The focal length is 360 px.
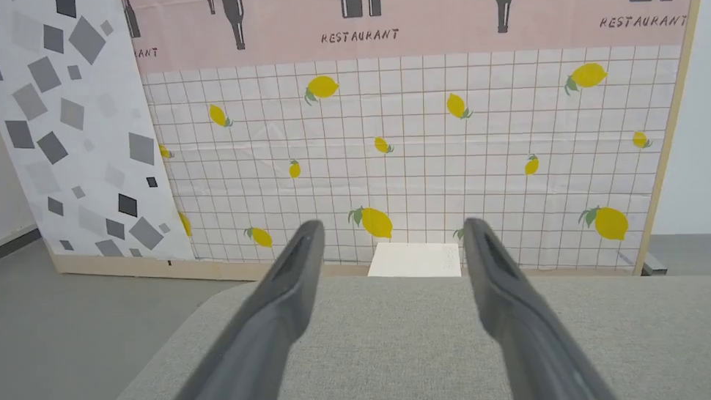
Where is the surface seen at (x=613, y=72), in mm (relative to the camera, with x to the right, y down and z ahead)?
(553, -275, 727)

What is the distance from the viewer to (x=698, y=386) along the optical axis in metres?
0.247

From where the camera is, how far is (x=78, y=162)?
107.8cm

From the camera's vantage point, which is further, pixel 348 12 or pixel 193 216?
pixel 193 216

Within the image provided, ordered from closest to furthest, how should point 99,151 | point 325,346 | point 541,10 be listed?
point 325,346, point 541,10, point 99,151

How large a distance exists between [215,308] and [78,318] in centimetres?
90.5

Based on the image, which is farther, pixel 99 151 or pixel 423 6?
pixel 99 151

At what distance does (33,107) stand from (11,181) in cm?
67.6

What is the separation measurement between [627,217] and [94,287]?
5.227 ft

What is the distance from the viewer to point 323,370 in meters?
0.322

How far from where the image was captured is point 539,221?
2.884 ft

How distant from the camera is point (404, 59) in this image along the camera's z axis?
31.63 inches

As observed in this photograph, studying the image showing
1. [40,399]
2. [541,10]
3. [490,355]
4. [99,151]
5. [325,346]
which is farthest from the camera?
[99,151]

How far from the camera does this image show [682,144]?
35.43 inches

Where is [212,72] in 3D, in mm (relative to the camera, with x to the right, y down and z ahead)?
(-347, -311, 899)

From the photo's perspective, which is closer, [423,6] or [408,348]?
[408,348]

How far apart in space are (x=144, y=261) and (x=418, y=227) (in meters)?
0.886

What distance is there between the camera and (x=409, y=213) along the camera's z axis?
0.942 meters

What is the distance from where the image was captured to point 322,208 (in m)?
0.984

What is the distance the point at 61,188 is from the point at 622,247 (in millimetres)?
1612

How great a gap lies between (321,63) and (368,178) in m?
0.296

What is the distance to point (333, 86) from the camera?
85.6 centimetres

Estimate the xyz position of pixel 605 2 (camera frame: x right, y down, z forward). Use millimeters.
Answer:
(506, -403, 686)
